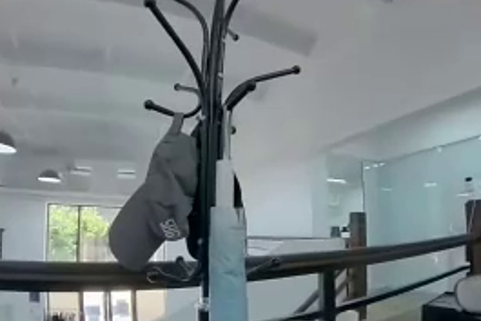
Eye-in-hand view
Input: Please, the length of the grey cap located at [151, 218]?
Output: ~25.6 cm
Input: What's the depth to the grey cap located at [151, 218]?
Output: ~43.9 cm
